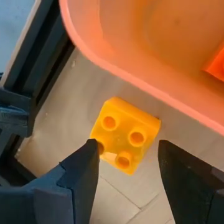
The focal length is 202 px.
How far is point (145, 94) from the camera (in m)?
0.11
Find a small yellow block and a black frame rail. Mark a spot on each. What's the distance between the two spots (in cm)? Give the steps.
Small yellow block: pixel (125, 133), depth ≈ 10.3 cm
Black frame rail: pixel (42, 55), depth ≈ 11.4 cm
Difference across the image ≈ 6.3 cm
Depth difference = 11.4 - 10.3 = 1.1 cm
Straight-line distance = sqrt(difference across the image^2 + depth difference^2) = sqrt(6.3^2 + 1.1^2) = 6.4 cm
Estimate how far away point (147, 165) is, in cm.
12.5
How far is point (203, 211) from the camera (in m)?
0.06
